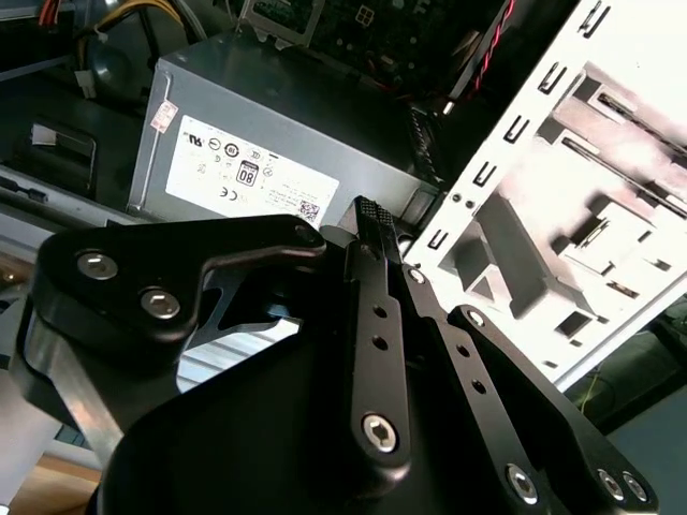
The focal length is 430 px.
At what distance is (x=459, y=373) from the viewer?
3.35 inches

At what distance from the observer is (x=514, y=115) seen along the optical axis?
170 mm

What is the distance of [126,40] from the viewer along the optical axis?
0.312 metres

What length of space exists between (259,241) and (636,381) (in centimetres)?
203.3

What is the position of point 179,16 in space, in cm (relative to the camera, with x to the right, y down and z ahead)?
(-10.7, -15.7, 27.7)

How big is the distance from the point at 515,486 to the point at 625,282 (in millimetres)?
446

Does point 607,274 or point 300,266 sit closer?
point 300,266

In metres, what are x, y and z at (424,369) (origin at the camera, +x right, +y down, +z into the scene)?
(0.018, 0.026, 0.095)

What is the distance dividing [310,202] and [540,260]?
170 millimetres

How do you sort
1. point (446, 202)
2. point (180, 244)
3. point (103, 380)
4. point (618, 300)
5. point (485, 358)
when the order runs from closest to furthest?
point (103, 380) → point (180, 244) → point (485, 358) → point (446, 202) → point (618, 300)

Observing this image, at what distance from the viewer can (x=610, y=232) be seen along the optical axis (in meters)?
0.373

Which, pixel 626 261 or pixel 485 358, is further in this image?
pixel 626 261

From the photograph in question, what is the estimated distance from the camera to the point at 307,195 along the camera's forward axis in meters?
0.211

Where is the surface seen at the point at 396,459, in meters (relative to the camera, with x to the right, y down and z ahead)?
(0.008, 0.029, 0.060)

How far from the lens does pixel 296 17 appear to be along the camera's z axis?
0.287 meters

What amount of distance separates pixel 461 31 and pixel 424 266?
134 mm

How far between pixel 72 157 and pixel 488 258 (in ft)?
1.023

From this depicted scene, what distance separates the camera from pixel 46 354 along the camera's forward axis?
74 mm

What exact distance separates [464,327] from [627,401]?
2076mm

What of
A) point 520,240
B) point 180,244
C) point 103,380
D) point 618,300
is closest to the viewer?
point 103,380

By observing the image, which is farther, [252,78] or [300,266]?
[252,78]

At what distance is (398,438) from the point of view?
6.4 cm

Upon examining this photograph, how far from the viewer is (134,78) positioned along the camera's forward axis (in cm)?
32.6
